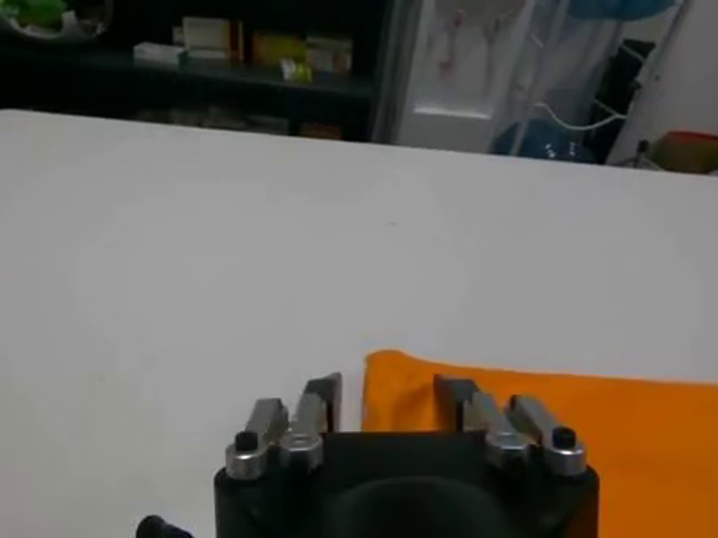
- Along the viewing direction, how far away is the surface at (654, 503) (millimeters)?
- 202mm
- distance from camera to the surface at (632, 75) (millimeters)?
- 1497mm
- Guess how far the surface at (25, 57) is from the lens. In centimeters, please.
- 133.2cm
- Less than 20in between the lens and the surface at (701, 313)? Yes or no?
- yes
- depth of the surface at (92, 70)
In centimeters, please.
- 137.4cm
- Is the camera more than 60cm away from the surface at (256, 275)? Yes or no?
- no
